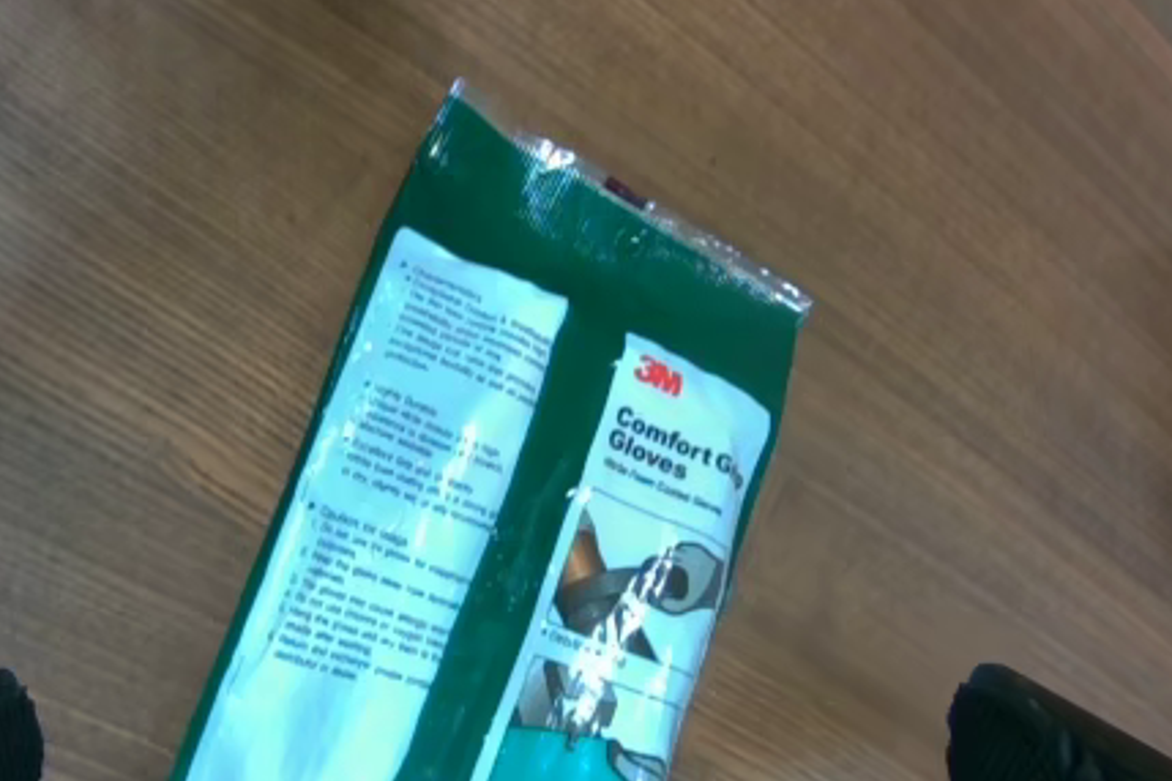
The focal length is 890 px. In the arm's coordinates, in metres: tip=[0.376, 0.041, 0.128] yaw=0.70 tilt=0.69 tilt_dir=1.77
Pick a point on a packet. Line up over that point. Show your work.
Packet: pixel (433, 733)
Going straight down, the gripper lands at: (296, 611)
Offset right in the picture ≈ 0.035 m
Offset up in the picture ≈ -0.030 m
Picture right, in the arm's axes = (cos(yaw), sin(yaw)) = (cos(0.70), sin(0.70)) = (0.765, 0.644)
Picture up, in the arm's axes = (-sin(yaw), cos(yaw)) = (-0.644, 0.765)
Move = offset right × picture right + offset up × picture up = 0.035 × (0.765, 0.644) + (-0.030) × (-0.644, 0.765) = (0.046, 0.000) m
Target = tip + move = (0.376, 0.041) + (0.046, 0.000) = (0.422, 0.041) m
Length of the move = √(0.046² + 0.000²) = 0.046 m
Already lined up (within 0.02 m)? 0.046 ≥ 0.02, so no
